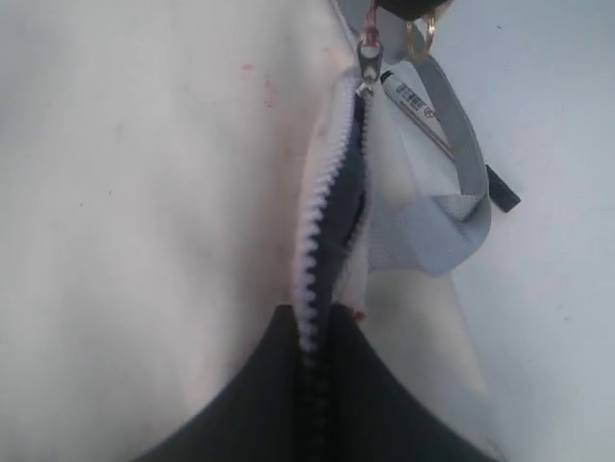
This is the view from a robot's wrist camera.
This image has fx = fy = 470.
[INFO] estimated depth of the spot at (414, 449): 0.063 m
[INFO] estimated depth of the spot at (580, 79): 0.398 m
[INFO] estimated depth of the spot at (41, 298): 0.207 m
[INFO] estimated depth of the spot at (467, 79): 0.375 m
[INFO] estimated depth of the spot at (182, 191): 0.222 m
